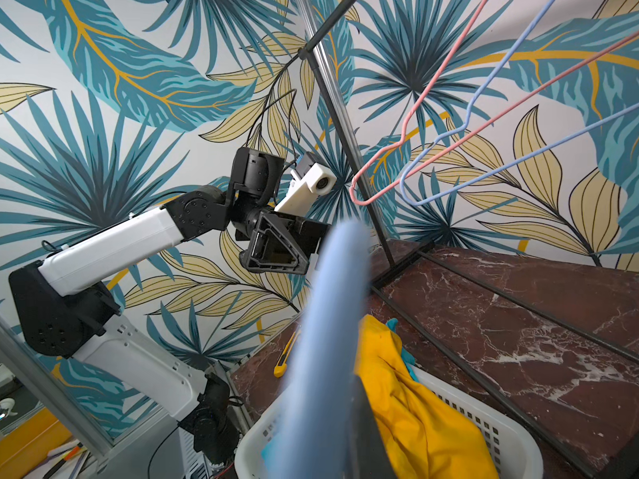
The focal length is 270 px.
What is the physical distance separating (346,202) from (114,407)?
0.877m

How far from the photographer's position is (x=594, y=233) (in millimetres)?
542

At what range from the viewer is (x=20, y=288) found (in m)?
0.368

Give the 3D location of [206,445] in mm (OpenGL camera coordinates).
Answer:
(-197, -337, -493)

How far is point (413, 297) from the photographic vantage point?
716mm

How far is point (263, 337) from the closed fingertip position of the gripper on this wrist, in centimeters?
88.2

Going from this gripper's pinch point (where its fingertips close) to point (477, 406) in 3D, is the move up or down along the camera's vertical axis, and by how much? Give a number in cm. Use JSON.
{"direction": "down", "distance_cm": 14.9}

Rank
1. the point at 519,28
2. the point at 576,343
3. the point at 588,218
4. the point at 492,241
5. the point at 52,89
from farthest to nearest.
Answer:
the point at 492,241, the point at 52,89, the point at 588,218, the point at 519,28, the point at 576,343

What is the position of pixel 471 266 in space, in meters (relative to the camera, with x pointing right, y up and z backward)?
(0.422, -0.069, -0.719)

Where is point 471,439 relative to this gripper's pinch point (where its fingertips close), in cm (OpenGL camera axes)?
(17.8, -17.7, -22.1)

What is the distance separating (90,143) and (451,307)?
2.990 ft

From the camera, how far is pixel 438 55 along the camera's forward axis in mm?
634

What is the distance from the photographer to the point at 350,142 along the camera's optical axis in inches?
38.35

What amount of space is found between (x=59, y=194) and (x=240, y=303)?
0.489m

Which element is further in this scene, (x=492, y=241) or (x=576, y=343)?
(x=492, y=241)

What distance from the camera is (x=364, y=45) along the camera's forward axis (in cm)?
78.1

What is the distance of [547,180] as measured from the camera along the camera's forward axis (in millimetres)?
569

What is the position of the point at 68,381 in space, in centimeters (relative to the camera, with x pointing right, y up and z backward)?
(-58.8, -31.2, -68.0)

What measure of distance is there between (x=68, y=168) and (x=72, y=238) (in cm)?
14.6

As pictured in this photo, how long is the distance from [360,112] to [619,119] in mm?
649

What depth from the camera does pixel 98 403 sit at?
714 millimetres

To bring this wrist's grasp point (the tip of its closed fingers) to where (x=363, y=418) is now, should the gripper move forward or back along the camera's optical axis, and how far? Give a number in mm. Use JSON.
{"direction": "back", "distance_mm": 23}

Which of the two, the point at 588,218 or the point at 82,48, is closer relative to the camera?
the point at 588,218

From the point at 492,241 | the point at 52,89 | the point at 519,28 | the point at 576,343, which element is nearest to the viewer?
the point at 576,343

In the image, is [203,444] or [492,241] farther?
[492,241]

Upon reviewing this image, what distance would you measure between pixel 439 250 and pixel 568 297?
35.8 centimetres

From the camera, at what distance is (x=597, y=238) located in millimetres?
542
